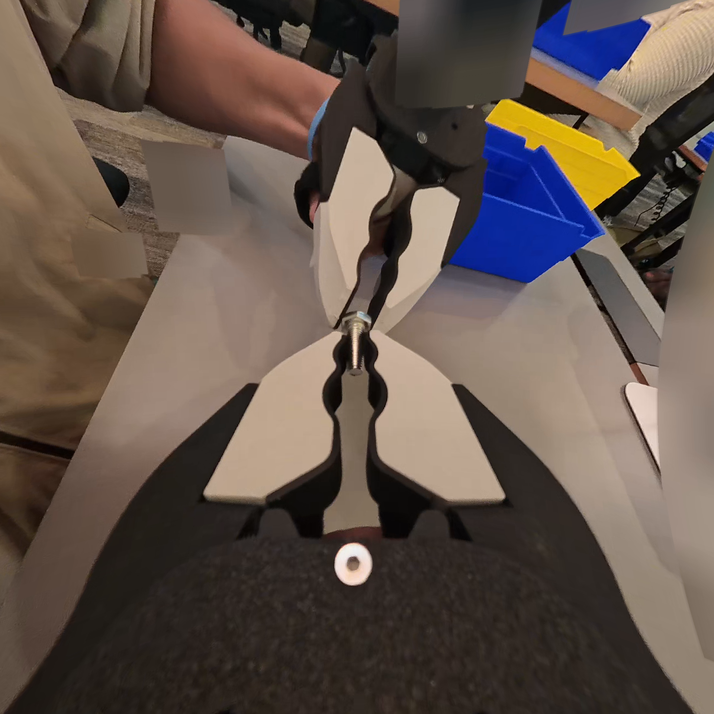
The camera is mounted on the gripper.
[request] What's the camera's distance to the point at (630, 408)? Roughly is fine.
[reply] Depth: 37 cm.
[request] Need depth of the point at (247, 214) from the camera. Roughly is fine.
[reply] Its depth is about 33 cm.
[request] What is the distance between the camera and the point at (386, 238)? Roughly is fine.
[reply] Around 19 cm.
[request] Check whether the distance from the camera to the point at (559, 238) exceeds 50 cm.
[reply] no
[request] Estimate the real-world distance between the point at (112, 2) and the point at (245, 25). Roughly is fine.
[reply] Close to 314 cm.
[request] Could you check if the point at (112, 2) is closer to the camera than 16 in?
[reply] yes
